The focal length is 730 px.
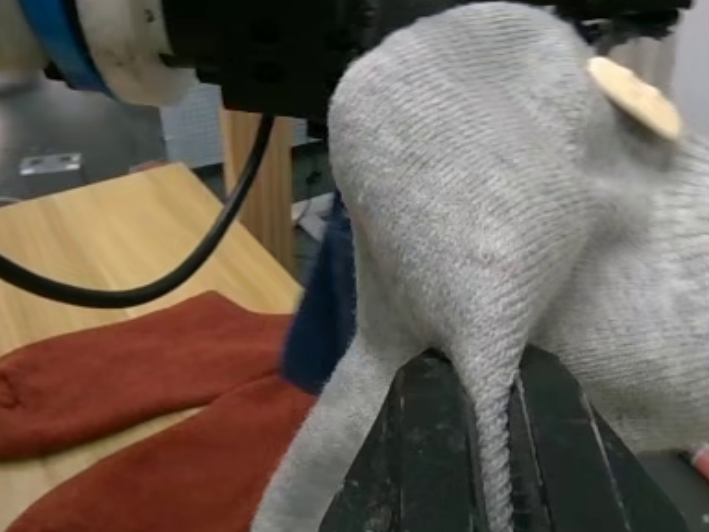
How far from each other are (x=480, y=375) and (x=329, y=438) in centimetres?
4.9

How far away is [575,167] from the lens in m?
0.10

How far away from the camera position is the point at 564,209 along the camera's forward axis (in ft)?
0.31

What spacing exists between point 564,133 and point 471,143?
17 millimetres

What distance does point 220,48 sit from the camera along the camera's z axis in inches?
5.97

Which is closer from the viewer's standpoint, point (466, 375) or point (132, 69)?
point (466, 375)

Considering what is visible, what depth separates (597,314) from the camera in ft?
0.34

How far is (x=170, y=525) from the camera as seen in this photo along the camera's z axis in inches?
13.19

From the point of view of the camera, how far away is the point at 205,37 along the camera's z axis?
0.505ft

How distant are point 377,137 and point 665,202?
0.06 meters

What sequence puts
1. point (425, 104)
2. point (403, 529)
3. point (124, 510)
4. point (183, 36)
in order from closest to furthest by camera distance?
point (403, 529), point (425, 104), point (183, 36), point (124, 510)

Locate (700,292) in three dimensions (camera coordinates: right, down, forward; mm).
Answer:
(54, 4, 108)

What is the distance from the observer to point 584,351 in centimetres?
10.2

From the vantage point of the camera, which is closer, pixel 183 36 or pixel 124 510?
pixel 183 36

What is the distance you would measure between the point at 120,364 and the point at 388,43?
0.35 meters

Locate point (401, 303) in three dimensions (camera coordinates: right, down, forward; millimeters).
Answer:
(6, 5, 96)

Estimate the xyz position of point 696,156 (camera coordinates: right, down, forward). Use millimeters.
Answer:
(62, -20, 126)

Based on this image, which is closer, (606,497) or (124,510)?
(606,497)

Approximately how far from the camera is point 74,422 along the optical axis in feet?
1.27

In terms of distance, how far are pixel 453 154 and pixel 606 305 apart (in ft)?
0.11

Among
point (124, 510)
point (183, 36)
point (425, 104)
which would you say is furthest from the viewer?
point (124, 510)

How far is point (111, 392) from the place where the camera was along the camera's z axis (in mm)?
402
